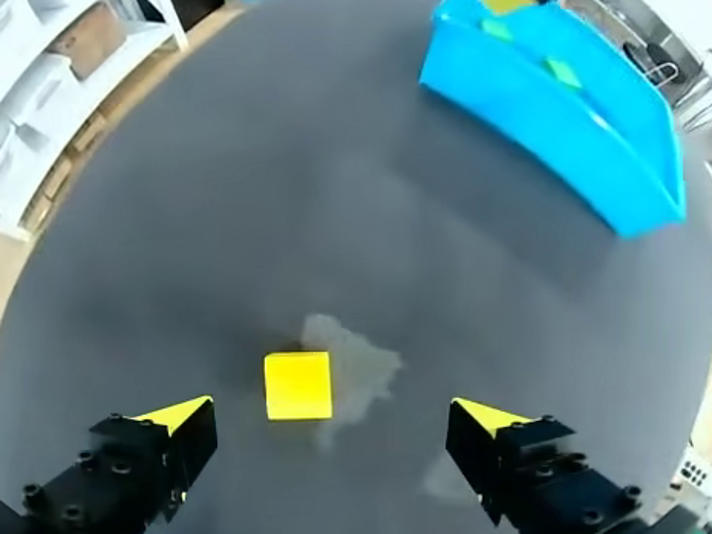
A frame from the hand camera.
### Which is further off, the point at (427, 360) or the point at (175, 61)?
point at (175, 61)

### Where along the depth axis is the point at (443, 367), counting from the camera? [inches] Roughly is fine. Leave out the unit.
7

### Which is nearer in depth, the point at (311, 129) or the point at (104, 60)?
point at (311, 129)

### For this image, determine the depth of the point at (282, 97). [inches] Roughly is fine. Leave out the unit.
8

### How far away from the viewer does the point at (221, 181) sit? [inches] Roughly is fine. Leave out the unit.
7

